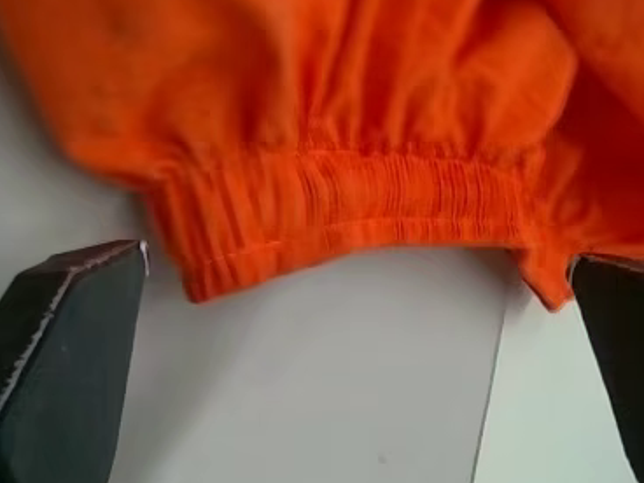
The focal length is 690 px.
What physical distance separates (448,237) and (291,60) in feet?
0.247

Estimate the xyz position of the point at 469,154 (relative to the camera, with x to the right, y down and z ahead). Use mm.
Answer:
(39, -23, 180)

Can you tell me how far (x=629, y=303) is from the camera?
8.7cm

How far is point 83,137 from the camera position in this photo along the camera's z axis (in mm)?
105

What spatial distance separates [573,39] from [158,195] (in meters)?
0.136

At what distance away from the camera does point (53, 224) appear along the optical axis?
119mm

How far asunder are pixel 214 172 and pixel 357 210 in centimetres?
3.8

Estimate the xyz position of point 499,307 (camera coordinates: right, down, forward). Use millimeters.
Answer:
(63, 23, 248)

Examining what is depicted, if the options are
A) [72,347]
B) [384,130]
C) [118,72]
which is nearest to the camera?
[72,347]

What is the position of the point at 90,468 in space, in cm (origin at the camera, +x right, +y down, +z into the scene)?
(-2.5, 2.5, 7.5)

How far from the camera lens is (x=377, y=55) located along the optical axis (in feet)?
0.493

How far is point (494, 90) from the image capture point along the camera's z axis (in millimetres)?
178

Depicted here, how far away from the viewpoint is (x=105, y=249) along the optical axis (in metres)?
0.091

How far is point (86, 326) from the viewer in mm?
75

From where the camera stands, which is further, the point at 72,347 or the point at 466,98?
the point at 466,98

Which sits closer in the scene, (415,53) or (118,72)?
(118,72)

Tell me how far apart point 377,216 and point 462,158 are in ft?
0.124

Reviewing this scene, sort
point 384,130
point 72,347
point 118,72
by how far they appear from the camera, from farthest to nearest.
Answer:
point 384,130
point 118,72
point 72,347

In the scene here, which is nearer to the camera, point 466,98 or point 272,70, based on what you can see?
point 272,70

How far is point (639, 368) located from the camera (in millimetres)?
85

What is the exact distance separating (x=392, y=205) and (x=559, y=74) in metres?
0.073

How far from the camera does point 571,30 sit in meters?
0.193

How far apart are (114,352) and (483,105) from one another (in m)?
0.123
